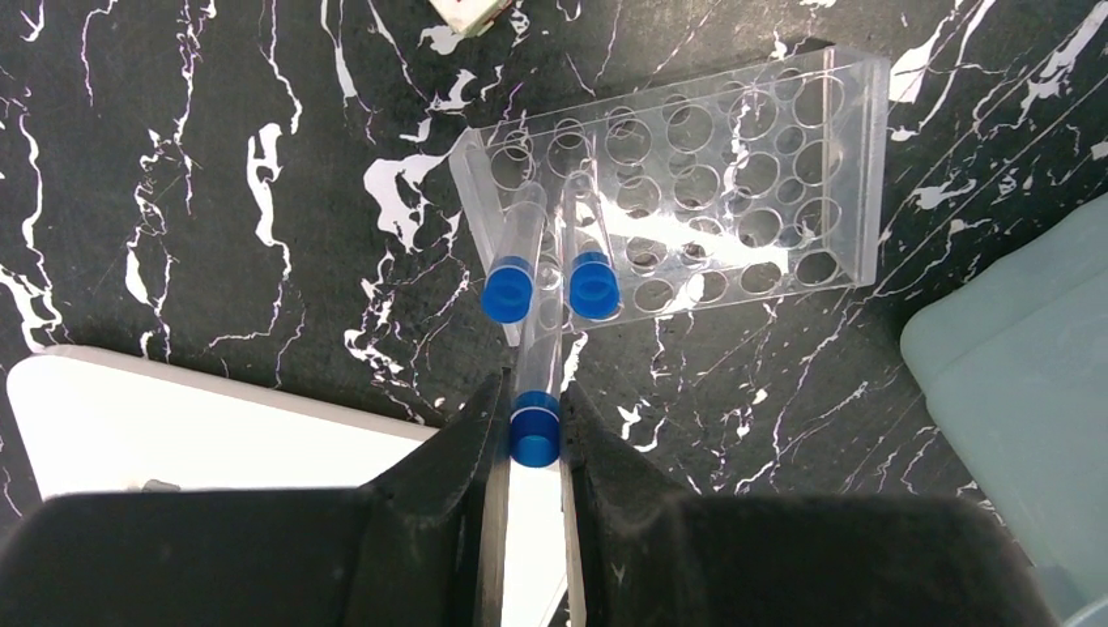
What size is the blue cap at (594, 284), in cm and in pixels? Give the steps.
Real size ~ 1.8 cm
Edges: (594, 252), (594, 319)
Apparent size = 319 - 252 = 67 px
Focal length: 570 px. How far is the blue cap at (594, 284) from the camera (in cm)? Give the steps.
Depth = focal length * real size / apparent size = 570 * 1.8 / 67 = 15.3 cm
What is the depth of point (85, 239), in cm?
24.0
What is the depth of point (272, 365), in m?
0.271
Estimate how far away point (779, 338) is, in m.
0.250
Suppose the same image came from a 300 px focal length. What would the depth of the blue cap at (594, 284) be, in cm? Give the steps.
Depth = focal length * real size / apparent size = 300 * 1.8 / 67 = 8.1 cm
